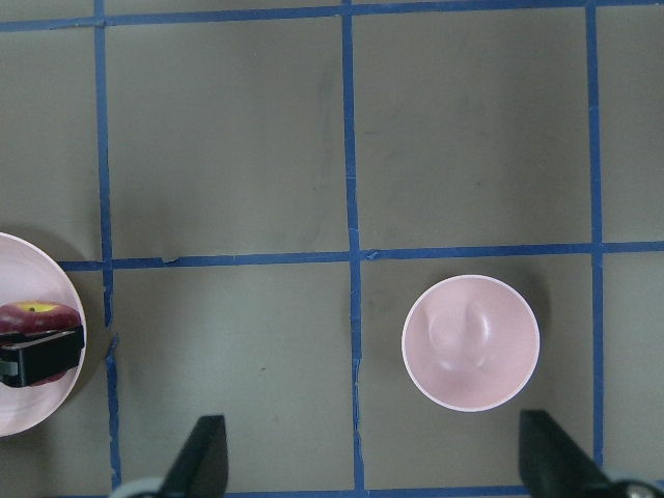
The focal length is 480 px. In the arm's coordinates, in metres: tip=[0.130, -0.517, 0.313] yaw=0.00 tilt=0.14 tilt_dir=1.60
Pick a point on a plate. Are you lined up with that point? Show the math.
Plate: pixel (31, 275)
Spot straight below the gripper: (351, 320)
Error right in the picture ~ -0.310 m
Error up in the picture ~ 0.052 m
Picture right, in the arm's axes = (cos(yaw), sin(yaw)) = (cos(0.00), sin(0.00)) = (1.000, 0.000)
Picture up, in the arm's axes = (-sin(yaw), cos(yaw)) = (0.000, 1.000)
Move = error right * picture right + error up * picture up = -0.310 * (1.000, 0.000) + 0.052 * (0.000, 1.000) = (-0.310, 0.052) m
New position = tip + move = (0.130, -0.517) + (-0.310, 0.052) = (-0.180, -0.465) m
Distance to move = sqrt((-0.310)**2 + 0.052**2) = 0.314 m
Lined up (within 0.02 m)? 0.314 >= 0.02, so no
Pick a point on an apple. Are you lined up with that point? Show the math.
Apple: pixel (26, 316)
Spot straight below the gripper: (351, 320)
Error right in the picture ~ -0.276 m
Error up in the picture ~ 0.017 m
Picture right, in the arm's axes = (cos(yaw), sin(yaw)) = (cos(0.00), sin(0.00)) = (1.000, 0.000)
Picture up, in the arm's axes = (-sin(yaw), cos(yaw)) = (0.000, 1.000)
Move = error right * picture right + error up * picture up = -0.276 * (1.000, 0.000) + 0.017 * (0.000, 1.000) = (-0.276, 0.017) m
New position = tip + move = (0.130, -0.517) + (-0.276, 0.017) = (-0.146, -0.500) m
Distance to move = sqrt((-0.276)**2 + 0.017**2) = 0.277 m
Lined up (within 0.02 m)? 0.277 >= 0.02, so no
